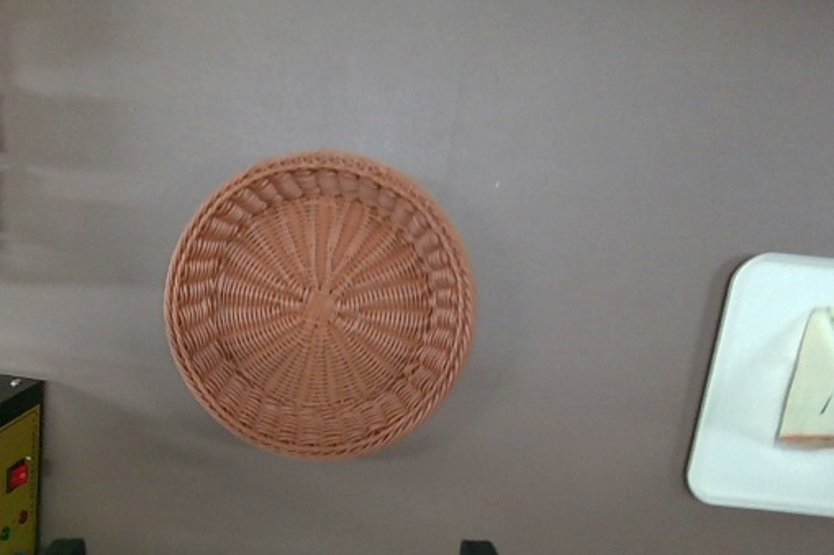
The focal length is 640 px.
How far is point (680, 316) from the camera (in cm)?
64.2
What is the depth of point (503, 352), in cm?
65.6
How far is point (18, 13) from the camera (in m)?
0.609
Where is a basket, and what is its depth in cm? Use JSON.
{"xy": [318, 288], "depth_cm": 63.6}
